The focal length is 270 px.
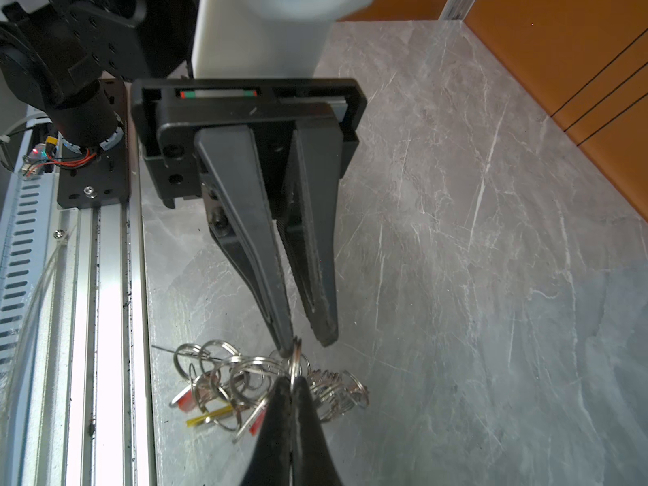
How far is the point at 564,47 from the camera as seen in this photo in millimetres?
552

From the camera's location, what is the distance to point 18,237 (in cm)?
24.5

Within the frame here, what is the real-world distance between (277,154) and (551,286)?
40.8cm

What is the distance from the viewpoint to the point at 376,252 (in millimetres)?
340

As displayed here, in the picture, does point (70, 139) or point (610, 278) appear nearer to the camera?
point (70, 139)

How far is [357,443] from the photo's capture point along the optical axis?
251 millimetres

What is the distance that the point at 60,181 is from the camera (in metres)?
0.271

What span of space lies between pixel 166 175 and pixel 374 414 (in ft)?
0.848

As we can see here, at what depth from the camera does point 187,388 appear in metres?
0.232

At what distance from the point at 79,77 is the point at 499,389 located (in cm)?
49.9

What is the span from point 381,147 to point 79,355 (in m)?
0.431

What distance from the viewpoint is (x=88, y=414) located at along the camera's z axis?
0.209m

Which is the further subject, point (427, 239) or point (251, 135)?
point (427, 239)

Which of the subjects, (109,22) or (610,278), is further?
(610,278)

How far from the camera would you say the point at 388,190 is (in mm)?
387

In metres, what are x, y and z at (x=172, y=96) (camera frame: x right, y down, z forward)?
(-0.059, -0.053, 0.097)

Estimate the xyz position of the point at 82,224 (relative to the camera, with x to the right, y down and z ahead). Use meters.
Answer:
(-0.264, -0.019, 0.268)

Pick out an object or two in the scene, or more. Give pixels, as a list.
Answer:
- thin silver keyring (295, 361)
- keys (208, 418)
